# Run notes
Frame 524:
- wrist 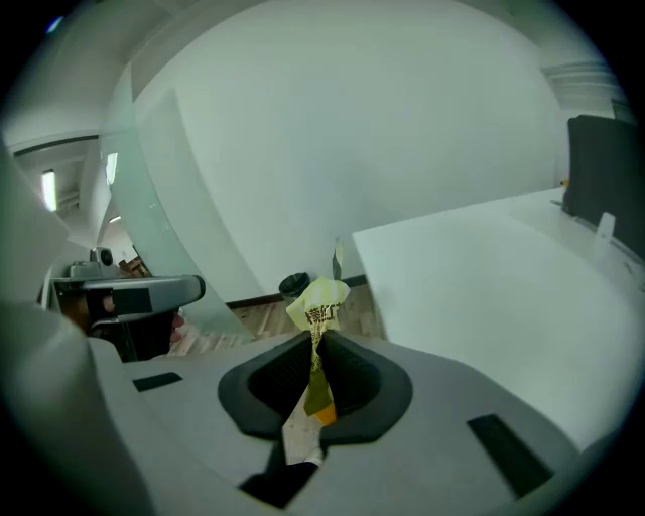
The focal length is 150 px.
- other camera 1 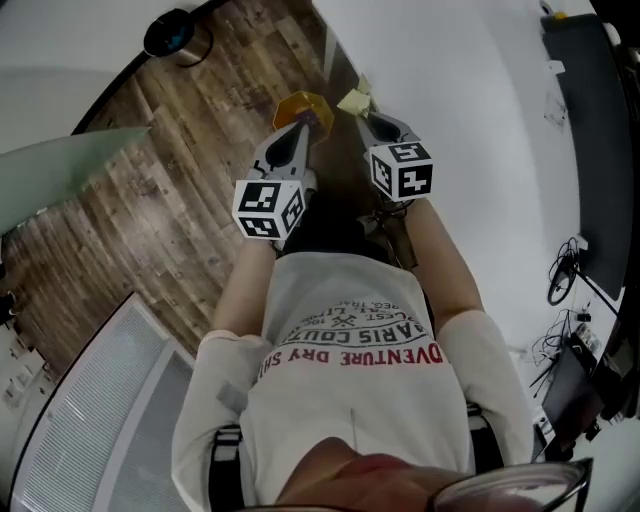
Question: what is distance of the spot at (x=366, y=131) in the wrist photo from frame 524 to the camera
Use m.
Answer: The spot at (x=366, y=131) in the wrist photo from frame 524 appears at a camera distance of 0.756 metres.

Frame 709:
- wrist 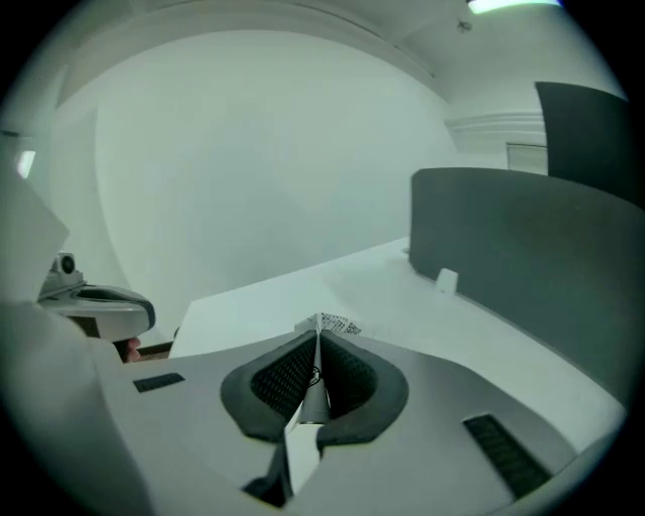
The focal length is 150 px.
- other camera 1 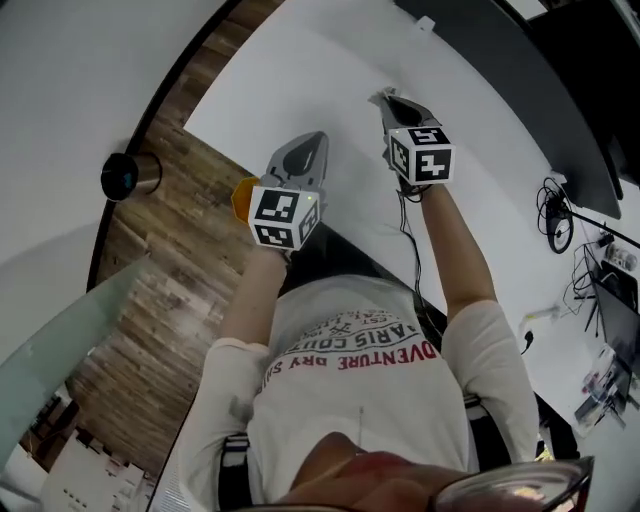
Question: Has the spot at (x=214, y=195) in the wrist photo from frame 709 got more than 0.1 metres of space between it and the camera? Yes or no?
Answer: yes

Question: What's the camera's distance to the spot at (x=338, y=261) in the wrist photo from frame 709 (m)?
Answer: The spot at (x=338, y=261) in the wrist photo from frame 709 appears at a camera distance of 0.497 metres.

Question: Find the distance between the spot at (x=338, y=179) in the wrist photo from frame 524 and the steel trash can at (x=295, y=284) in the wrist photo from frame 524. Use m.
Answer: As the crow flies, the spot at (x=338, y=179) in the wrist photo from frame 524 to the steel trash can at (x=295, y=284) in the wrist photo from frame 524 is 0.845 metres.

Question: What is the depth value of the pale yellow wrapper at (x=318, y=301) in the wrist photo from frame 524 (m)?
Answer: Measured from the camera, the pale yellow wrapper at (x=318, y=301) in the wrist photo from frame 524 is 0.113 metres away.

